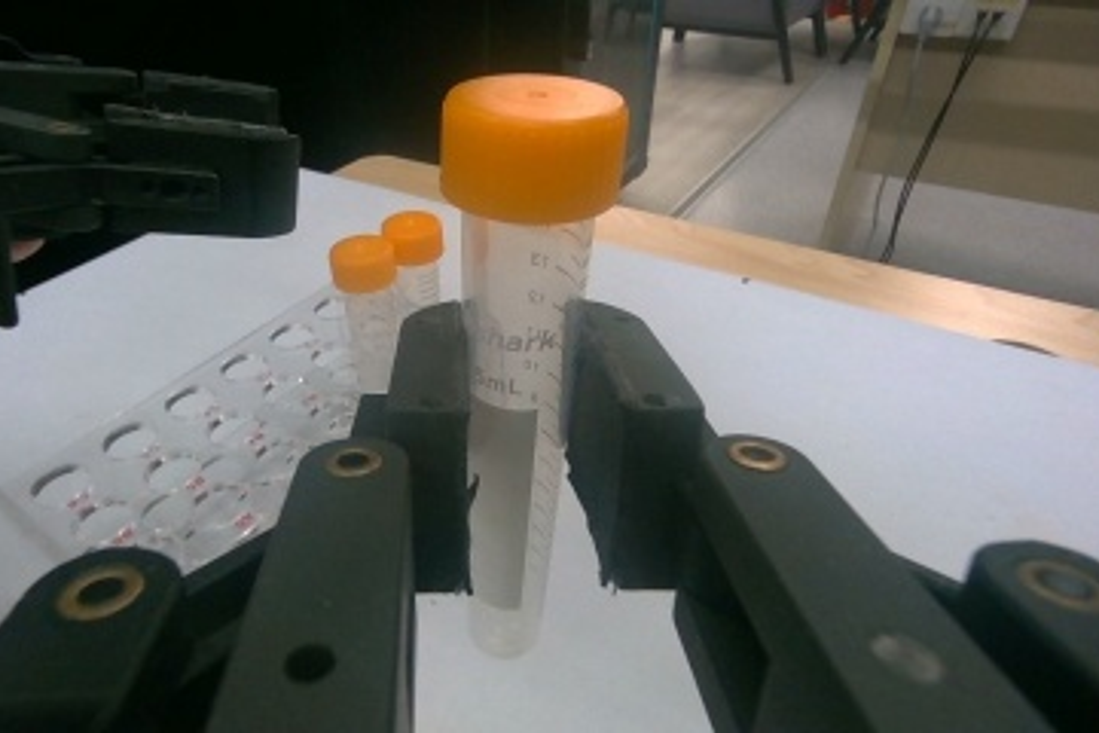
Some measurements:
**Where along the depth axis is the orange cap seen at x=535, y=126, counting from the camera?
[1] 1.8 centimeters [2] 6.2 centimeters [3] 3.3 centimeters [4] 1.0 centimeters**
[2]

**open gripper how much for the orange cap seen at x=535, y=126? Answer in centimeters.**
1.9 centimeters

